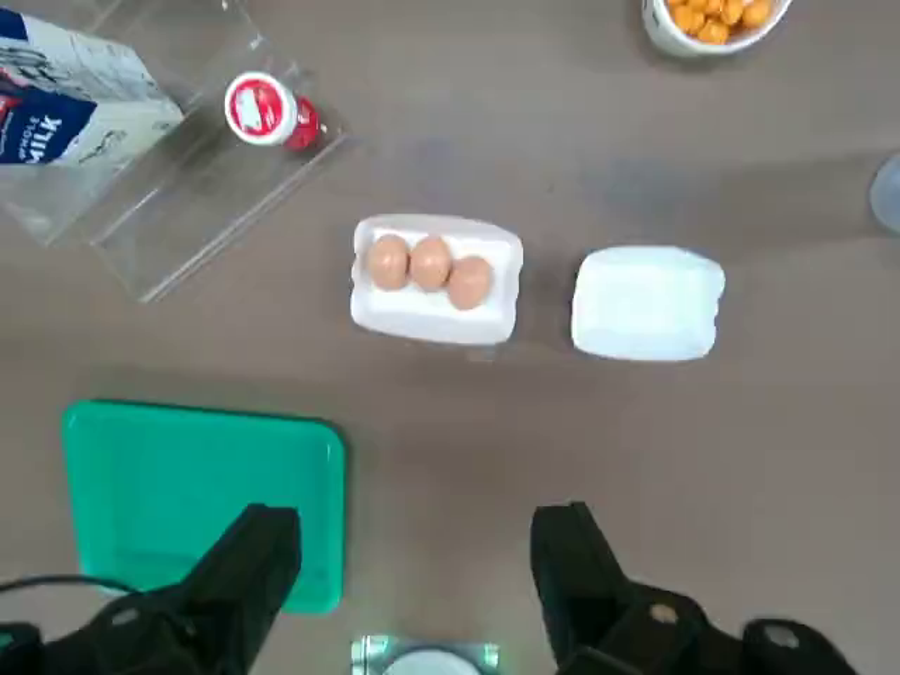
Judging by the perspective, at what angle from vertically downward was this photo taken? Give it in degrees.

16

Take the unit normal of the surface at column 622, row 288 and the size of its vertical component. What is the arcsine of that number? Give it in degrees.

87

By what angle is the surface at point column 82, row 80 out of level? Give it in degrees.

83

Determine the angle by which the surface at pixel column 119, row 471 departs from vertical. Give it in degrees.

89

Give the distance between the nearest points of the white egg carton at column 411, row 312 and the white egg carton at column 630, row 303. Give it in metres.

0.056

